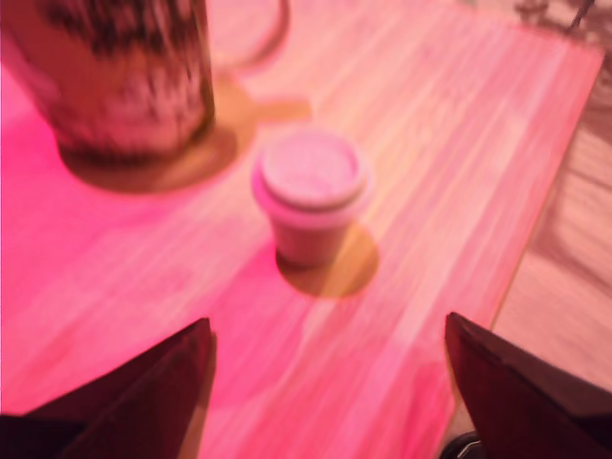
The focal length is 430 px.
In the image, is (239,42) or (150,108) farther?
(239,42)

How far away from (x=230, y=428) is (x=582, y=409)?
0.286ft

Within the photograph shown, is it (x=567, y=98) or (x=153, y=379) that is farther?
(x=567, y=98)

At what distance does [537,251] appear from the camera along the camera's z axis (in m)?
1.003

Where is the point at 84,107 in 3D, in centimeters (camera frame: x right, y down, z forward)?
(-7.6, -4.3, 14.7)

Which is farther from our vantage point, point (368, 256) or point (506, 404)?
point (368, 256)

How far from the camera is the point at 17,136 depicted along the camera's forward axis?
0.184 metres

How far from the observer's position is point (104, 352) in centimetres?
13.3

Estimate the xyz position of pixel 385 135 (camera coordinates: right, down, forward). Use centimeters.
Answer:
(3.4, -4.3, 19.1)

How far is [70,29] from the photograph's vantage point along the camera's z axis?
0.122m

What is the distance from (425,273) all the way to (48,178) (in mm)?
150

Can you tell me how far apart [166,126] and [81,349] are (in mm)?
84

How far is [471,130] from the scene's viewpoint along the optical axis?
7.66 inches

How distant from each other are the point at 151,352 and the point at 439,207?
11.7cm

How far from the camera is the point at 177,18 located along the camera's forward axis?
138mm

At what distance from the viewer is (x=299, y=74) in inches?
8.42

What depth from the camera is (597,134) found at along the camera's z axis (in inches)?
49.70
